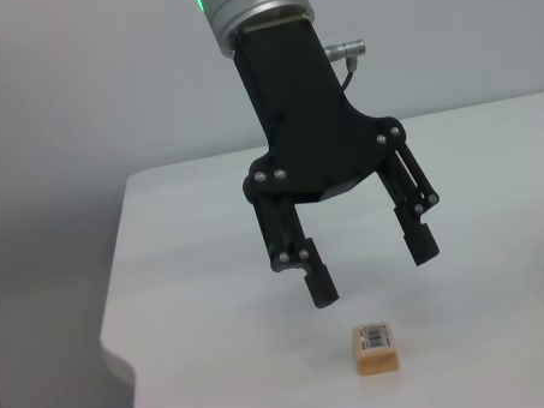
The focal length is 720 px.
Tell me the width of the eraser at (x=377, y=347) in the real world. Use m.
0.02 metres, roughly.
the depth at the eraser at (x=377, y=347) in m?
0.41 metres.
